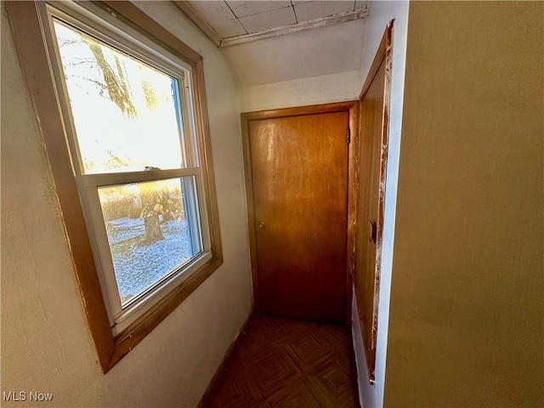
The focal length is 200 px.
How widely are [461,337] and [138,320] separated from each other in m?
1.17

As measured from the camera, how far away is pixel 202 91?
1.23 meters

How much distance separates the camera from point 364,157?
46.8 inches

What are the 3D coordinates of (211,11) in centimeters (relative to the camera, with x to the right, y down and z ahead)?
(-33, -104, 110)

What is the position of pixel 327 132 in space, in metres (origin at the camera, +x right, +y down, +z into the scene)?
(0.43, -0.56, 1.58)

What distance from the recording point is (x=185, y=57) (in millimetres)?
1112

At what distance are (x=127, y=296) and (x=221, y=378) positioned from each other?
1.00 meters

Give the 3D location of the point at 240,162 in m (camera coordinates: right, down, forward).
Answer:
(-0.27, -0.36, 1.76)

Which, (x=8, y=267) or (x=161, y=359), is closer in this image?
(x=8, y=267)

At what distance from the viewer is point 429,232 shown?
1.77 ft

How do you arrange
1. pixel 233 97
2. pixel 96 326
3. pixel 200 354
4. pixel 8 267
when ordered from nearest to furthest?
pixel 8 267 < pixel 96 326 < pixel 200 354 < pixel 233 97

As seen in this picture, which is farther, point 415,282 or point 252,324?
point 252,324

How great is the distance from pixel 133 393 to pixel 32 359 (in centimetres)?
45

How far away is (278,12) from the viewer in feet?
3.71

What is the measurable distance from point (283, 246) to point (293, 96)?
1.26 meters

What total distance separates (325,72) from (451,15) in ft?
3.91

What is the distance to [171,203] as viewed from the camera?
1130mm

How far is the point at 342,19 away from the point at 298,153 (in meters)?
0.83

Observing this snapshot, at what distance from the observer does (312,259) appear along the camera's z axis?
5.95 ft

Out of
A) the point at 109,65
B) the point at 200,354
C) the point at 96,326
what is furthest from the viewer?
the point at 200,354

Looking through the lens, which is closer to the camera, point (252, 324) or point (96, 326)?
point (96, 326)

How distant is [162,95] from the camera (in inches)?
42.9

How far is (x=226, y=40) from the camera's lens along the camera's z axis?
4.42 ft
